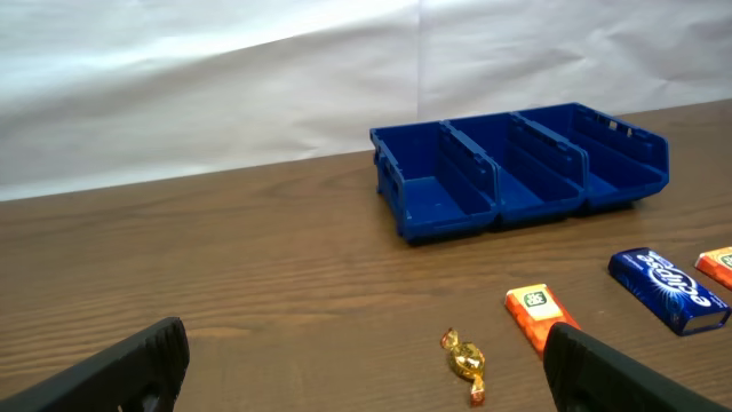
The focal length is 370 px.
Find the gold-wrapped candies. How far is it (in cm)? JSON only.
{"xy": [464, 361], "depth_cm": 26.7}
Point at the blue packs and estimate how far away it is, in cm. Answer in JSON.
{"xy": [667, 290], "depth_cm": 28.8}
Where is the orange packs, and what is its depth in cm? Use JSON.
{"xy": [539, 317], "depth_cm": 28.9}
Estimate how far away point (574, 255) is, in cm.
36.6
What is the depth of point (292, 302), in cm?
34.3
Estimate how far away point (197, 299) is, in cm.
35.7
